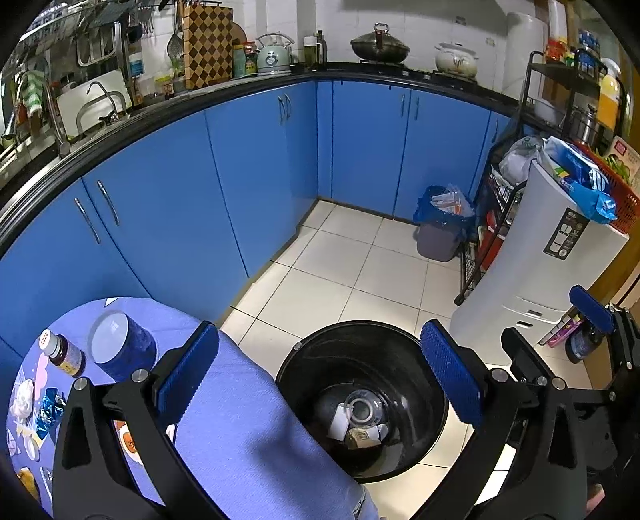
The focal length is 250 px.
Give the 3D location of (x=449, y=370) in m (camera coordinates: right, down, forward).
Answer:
(0.051, 0.044, 0.078)

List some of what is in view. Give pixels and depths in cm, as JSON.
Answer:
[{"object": "table", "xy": [240, 420], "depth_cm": 17.8}, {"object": "black bin", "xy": [362, 400], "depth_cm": 43.7}]

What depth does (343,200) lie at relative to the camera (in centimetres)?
141.1

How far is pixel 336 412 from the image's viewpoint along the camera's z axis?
1.374ft

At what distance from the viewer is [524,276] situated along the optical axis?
1.559ft

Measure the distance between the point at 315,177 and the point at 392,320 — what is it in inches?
34.00

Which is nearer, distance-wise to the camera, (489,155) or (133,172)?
(133,172)

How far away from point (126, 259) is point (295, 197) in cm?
83.3

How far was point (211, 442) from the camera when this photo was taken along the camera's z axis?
0.524ft

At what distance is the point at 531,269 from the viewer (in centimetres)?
44.9

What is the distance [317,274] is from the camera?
108.4 centimetres

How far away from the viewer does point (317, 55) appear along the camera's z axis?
111.0cm

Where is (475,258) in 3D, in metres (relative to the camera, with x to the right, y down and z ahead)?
(0.760, 0.003, 1.029)

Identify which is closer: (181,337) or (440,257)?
(181,337)

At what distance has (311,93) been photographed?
0.969 metres

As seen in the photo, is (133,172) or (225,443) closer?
(225,443)

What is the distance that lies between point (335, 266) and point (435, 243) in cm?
48.5

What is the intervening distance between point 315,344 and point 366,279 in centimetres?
76.6
